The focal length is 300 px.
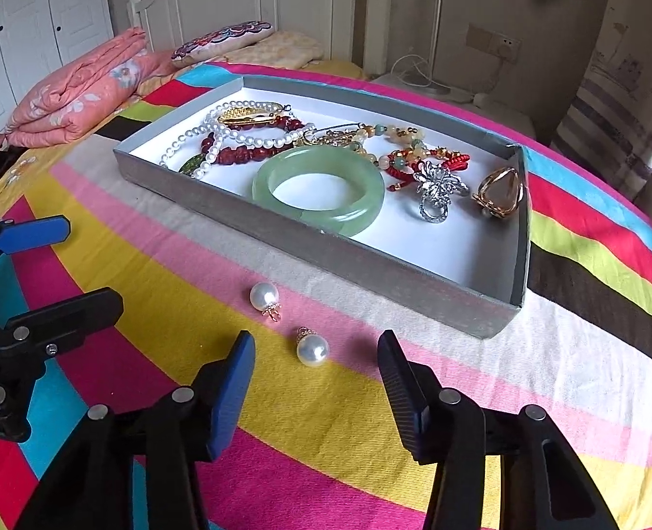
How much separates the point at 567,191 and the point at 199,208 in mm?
326

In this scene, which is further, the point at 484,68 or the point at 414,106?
the point at 484,68

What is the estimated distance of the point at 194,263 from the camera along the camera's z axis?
6.09 inches

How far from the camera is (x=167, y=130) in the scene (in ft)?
0.739

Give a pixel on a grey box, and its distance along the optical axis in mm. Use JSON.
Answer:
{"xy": [363, 265], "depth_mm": 133}

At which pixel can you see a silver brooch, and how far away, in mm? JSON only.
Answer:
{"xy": [438, 185], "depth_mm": 179}

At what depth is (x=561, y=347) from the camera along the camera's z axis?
12.4 cm

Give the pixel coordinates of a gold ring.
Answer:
[501, 190]

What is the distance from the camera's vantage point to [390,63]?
2.804 ft

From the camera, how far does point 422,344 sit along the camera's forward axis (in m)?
0.129

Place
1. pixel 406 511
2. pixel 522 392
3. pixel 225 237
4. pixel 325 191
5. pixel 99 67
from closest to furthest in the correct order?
pixel 406 511 < pixel 522 392 < pixel 225 237 < pixel 325 191 < pixel 99 67

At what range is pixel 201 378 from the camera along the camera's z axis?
0.082m

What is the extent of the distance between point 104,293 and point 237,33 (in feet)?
3.272

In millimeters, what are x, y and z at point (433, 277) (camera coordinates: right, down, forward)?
(43, 5, 115)

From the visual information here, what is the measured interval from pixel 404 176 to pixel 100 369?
0.725 feet

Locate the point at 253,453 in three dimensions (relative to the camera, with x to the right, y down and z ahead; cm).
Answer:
(-2.8, 7.4, 9.8)

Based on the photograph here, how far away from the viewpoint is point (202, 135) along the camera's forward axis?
0.786 feet

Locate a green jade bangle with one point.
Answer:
(319, 190)

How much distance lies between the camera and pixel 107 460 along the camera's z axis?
0.044 m

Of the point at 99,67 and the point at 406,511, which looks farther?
the point at 99,67

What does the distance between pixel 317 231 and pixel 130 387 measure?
0.116 metres
